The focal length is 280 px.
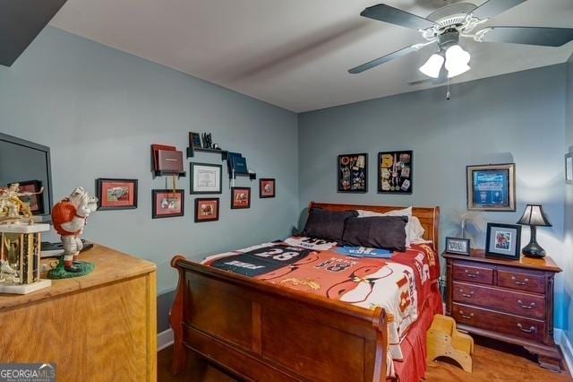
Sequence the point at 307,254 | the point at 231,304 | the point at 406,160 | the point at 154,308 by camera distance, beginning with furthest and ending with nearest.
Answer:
the point at 406,160 → the point at 307,254 → the point at 231,304 → the point at 154,308

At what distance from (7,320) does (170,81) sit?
8.13ft

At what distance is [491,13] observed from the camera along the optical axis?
1394 mm

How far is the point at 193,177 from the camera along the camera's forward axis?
114 inches

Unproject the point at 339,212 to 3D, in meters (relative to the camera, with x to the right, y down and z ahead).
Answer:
(0.65, 0.27, 3.45)

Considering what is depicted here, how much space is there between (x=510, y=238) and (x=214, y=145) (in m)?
3.06

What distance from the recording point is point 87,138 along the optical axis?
2.18 meters

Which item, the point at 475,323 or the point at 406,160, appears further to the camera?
the point at 406,160

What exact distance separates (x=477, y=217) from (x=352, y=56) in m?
2.09

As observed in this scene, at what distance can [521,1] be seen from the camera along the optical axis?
3.92ft

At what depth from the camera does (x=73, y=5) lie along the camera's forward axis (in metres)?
1.79

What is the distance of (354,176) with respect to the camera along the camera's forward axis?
3.80 metres

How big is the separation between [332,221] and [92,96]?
8.55 ft

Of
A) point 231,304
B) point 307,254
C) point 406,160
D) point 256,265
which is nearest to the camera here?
point 231,304

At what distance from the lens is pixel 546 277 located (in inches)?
91.2

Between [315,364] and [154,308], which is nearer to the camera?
[154,308]

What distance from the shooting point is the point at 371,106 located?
369 centimetres

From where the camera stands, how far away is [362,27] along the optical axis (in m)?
2.01

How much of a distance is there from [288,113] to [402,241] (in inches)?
96.1

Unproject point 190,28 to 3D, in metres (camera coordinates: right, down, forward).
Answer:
(-0.69, -1.17, 2.04)

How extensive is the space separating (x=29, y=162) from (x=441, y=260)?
3.66m

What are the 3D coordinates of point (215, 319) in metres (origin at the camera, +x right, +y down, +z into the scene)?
(-0.50, 0.91, 2.00)

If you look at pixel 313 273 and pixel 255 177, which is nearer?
pixel 313 273
